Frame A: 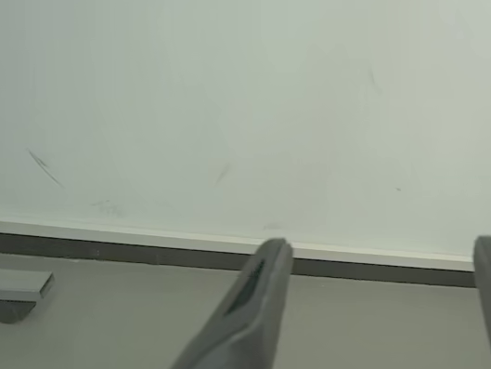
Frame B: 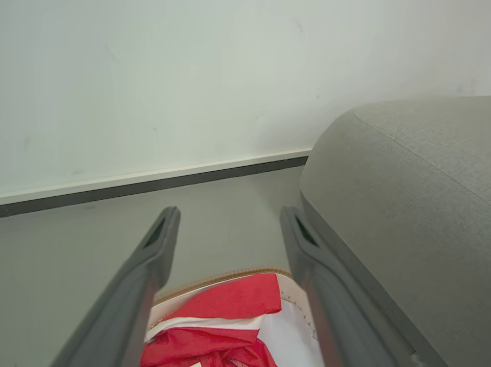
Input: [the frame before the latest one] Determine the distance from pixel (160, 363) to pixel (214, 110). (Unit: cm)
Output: Around 36.8cm.
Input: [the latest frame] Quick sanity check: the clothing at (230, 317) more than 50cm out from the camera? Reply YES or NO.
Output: NO.
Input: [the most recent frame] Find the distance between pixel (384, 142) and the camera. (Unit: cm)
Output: Around 46.6cm.
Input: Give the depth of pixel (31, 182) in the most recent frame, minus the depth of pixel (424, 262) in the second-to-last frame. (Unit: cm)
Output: -21.2cm.
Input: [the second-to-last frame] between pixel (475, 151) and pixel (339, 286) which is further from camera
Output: Pixel (339, 286).
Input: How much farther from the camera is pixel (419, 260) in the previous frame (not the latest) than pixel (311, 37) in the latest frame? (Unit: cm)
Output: 11.0cm.
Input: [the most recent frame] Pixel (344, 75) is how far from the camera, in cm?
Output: Around 77.3cm.
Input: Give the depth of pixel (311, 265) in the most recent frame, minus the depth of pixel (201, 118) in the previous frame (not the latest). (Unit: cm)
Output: -63.0cm.
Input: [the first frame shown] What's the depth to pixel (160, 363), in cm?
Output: Around 67.3cm.
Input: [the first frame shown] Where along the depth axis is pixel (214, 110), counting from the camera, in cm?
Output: Around 69.7cm.
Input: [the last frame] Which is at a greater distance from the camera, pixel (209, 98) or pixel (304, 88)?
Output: Pixel (304, 88).
